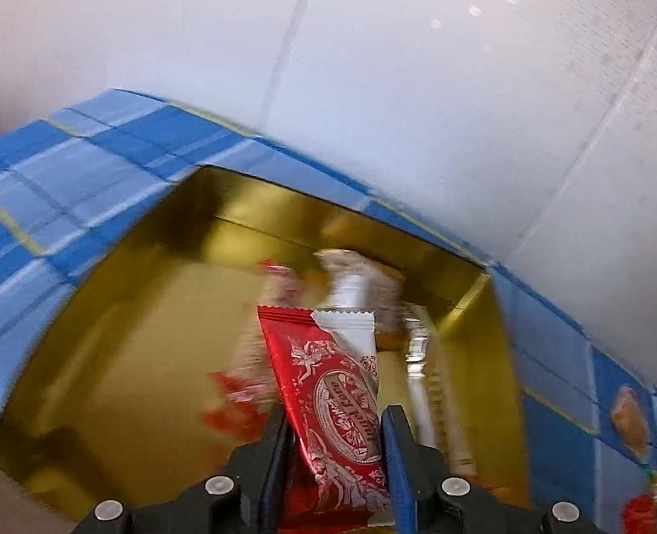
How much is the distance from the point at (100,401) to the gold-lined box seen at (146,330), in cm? About 6cm.
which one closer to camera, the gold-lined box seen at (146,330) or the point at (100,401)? The point at (100,401).
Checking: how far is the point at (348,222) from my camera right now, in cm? About 31cm.
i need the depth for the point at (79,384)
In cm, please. About 17cm.
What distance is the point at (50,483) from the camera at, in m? About 0.13m.
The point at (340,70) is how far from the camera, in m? About 0.42m.
